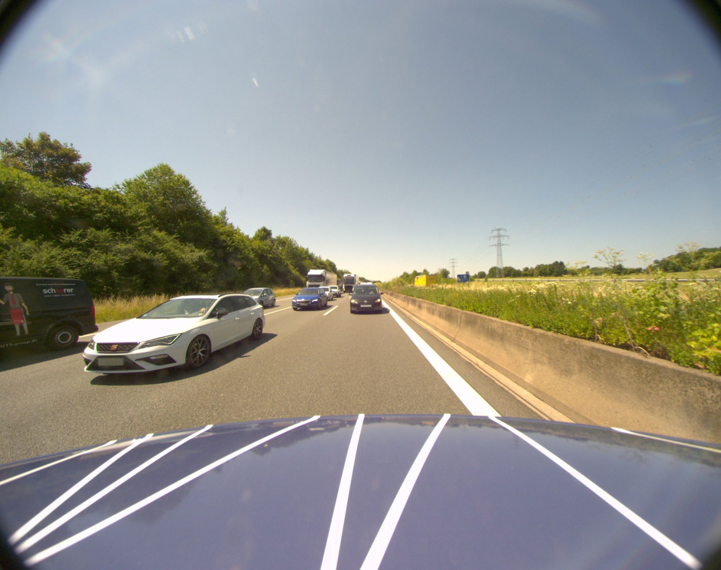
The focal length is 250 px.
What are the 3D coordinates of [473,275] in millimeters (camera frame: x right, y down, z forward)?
(28658, -3051, 65217)

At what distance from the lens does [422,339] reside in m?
7.65

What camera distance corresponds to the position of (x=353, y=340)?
7.76 meters

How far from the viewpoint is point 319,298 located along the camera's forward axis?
16557 millimetres

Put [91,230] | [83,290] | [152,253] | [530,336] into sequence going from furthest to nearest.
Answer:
[152,253] → [91,230] → [83,290] → [530,336]

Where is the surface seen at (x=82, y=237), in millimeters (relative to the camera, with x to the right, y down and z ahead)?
(-20128, -3613, 18210)

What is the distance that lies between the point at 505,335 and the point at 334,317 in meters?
9.75

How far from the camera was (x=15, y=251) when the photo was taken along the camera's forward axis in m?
13.4

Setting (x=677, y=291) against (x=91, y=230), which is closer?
(x=677, y=291)

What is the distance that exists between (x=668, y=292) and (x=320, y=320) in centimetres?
1087

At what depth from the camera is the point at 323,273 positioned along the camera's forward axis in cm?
3867

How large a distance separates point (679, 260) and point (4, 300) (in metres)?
11.9

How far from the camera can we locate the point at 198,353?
5.02 m

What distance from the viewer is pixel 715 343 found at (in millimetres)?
2010

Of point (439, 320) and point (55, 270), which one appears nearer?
point (439, 320)

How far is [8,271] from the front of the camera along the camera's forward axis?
12.1 m

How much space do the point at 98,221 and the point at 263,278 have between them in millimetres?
26805

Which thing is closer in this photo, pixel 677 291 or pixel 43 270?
pixel 677 291

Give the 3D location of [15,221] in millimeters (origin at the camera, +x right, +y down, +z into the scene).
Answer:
(-19401, -3711, 14188)

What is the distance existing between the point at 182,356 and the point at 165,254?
74.4 feet

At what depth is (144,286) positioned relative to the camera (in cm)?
1970

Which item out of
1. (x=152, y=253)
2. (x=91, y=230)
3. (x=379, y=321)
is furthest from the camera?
(x=152, y=253)

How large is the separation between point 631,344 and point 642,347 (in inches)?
3.4
